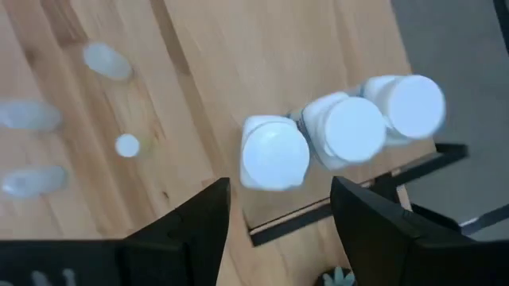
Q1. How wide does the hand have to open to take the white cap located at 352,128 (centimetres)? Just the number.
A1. 4.0

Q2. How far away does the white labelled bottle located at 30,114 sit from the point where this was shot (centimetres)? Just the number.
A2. 28.9

